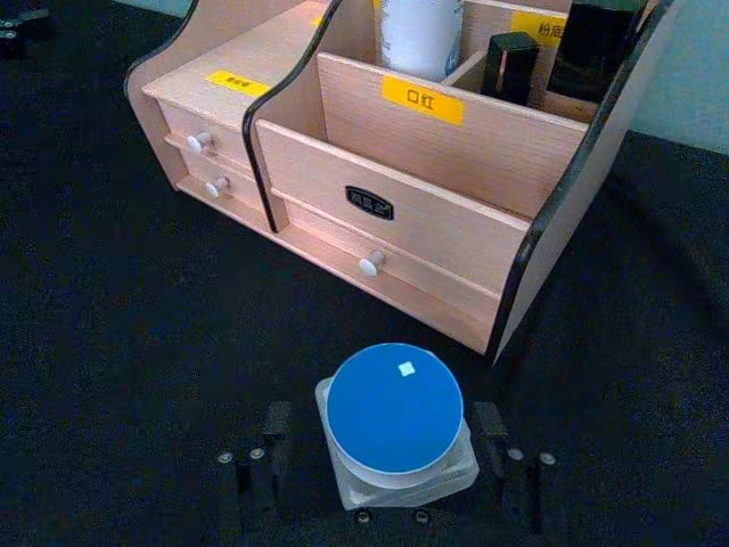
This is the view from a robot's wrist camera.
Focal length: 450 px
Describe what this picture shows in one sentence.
A robot gripper is positioned around a jar with a round blue lid on a dark surface, in front of a light wooden desktop organizer with drawers, yellow labels and a few containers in it.
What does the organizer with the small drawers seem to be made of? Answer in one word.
Wood
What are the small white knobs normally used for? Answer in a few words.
Pulling the drawers open
Depth to the point at column 694, row 129, please. Tell me briefly.
359 mm or so.
